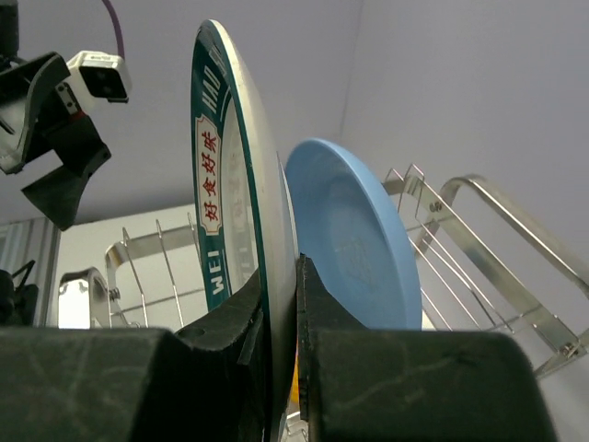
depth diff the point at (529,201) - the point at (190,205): -0.44 metres
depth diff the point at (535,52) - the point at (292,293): 0.32 metres
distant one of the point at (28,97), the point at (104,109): the point at (104,109)
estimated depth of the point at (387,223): 0.20 metres
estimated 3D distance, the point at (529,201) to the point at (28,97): 0.56 metres
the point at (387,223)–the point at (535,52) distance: 0.38 metres
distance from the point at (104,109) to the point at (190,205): 0.29 metres
